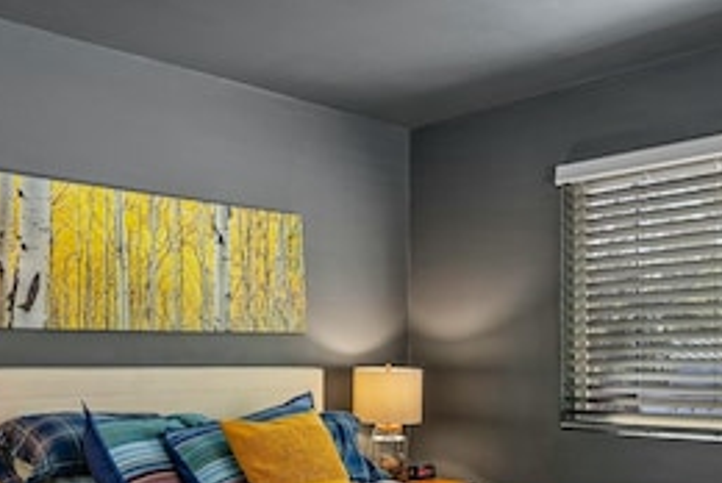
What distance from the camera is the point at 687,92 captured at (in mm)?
3831

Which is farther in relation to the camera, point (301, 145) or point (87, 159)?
point (301, 145)

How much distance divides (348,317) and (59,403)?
1659 millimetres

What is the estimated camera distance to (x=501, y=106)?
15.0 feet

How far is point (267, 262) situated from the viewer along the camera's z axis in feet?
14.0

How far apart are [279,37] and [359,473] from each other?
1.76 m

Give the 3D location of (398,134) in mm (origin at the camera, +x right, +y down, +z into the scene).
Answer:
(206, -562, 4983)

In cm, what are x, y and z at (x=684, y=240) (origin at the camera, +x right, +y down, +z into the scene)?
(137, 0, 381)

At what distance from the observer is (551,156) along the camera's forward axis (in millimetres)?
4318

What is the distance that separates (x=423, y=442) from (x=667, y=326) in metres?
1.50

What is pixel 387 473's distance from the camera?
13.7 ft

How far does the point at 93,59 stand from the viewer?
12.5 ft

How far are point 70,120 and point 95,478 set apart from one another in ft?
4.98

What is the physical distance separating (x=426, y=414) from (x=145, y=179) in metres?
1.92

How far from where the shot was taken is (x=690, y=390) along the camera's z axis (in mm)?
3707

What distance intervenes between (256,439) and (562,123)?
7.19ft

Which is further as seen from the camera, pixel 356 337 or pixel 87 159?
pixel 356 337

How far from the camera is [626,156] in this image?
3.95 meters

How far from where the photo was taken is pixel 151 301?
12.5 feet

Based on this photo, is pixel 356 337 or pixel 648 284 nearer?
pixel 648 284

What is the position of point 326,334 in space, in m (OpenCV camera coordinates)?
(-0.17, 0.48, 4.50)
